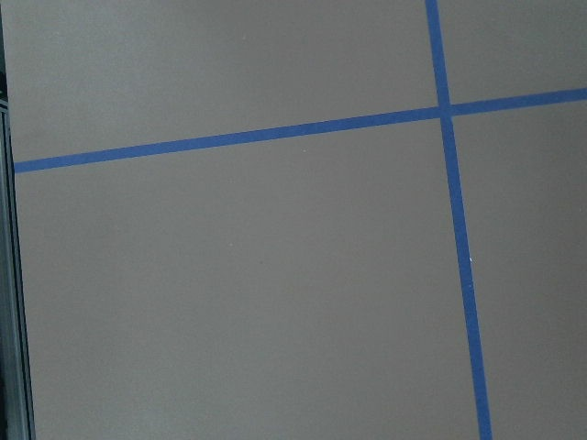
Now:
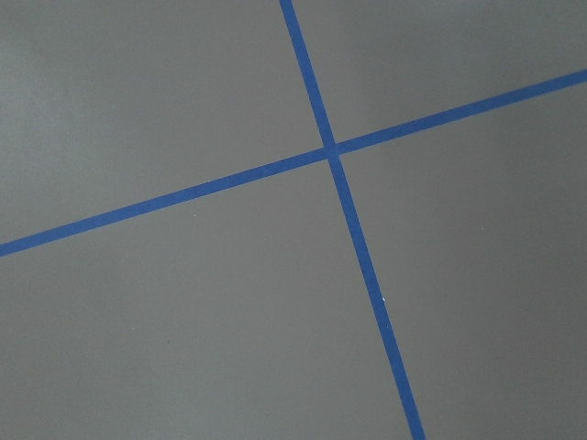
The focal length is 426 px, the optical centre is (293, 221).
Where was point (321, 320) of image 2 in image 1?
[406, 269]
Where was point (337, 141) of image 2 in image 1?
[452, 102]
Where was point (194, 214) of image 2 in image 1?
[304, 150]
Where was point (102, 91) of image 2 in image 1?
[237, 21]
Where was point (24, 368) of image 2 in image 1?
[126, 263]
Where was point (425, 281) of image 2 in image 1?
[513, 250]
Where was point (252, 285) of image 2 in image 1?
[347, 225]
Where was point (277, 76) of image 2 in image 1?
[405, 31]
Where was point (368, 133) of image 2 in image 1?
[484, 99]
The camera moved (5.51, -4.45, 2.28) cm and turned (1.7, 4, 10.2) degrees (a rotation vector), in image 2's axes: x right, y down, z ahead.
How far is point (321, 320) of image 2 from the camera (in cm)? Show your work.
Match in image 1: (406, 269)
Lens distortion: small
Corrected for the turn = (406, 269) rotated by (-1.7, -4, -10.2) degrees = (383, 263)
Shift in x = 383 - 321 = 62 px
Pixels from centre = 383 - 293 = 90 px
Depth = (focal length * move right - pixels from centre * move ahead) / shift = (426 * 5.51 - 90 * 2.28) / 62 = (2347.26 - 205.2) / 62 = 2142.06 / 62 = 34.5 cm
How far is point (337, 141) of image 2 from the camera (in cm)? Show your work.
Match in image 1: (452, 102)
Lens distortion: small
Corrected for the turn = (452, 102) rotated by (-1.7, -4, -10.2) degrees = (396, 95)
Shift in x = 396 - 337 = 59 px
Pixels from centre = 396 - 293 = 103 px
Depth = (focal length * move right - pixels from centre * move ahead) / shift = (426 * 5.51 - 103 * 2.28) / 59 = (2347.26 - 234.84) / 59 = 2112.42 / 59 = 35.8 cm
